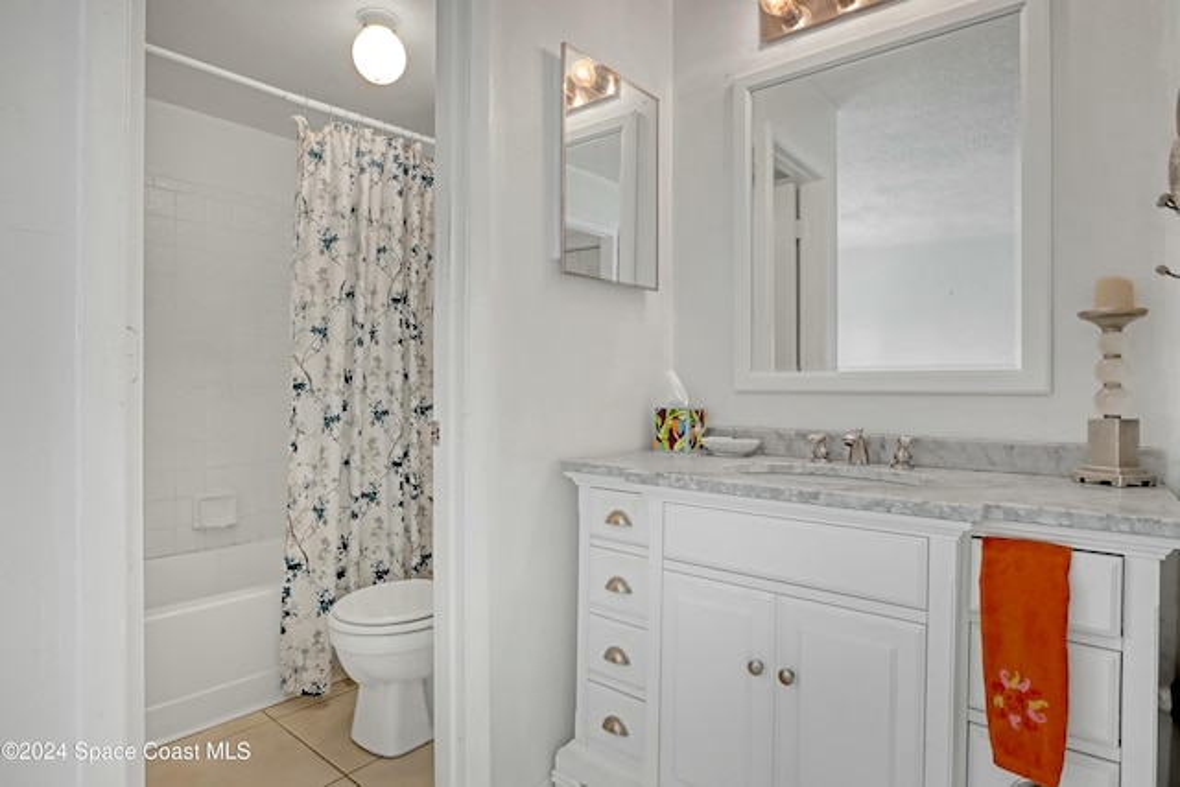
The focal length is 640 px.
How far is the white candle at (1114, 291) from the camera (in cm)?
133.9
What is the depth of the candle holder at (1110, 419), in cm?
133.8
